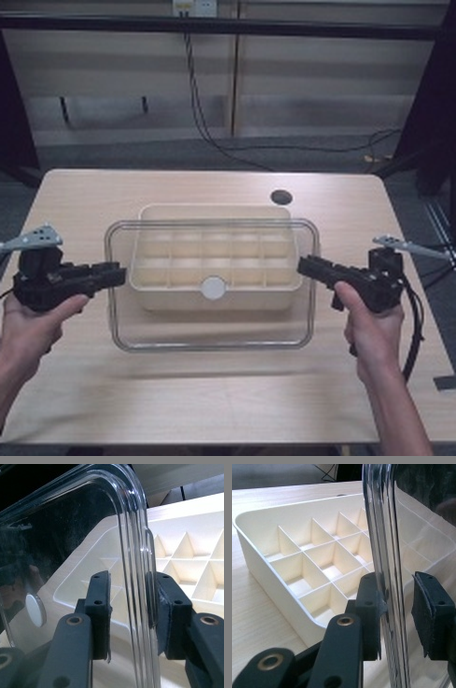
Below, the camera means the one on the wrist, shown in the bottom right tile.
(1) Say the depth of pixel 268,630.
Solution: Its depth is about 10.0 inches.
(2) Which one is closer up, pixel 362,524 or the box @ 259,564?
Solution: The box @ 259,564, by the look of it.
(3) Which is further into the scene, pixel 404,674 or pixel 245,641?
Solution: Pixel 245,641, it's more distant.
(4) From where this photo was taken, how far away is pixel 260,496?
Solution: It's roughly 17.6 inches from the lens.
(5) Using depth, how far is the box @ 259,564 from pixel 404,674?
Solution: approx 8.2 inches
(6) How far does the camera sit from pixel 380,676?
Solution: That's 9.4 inches.
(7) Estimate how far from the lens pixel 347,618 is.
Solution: 2.9 inches or so.
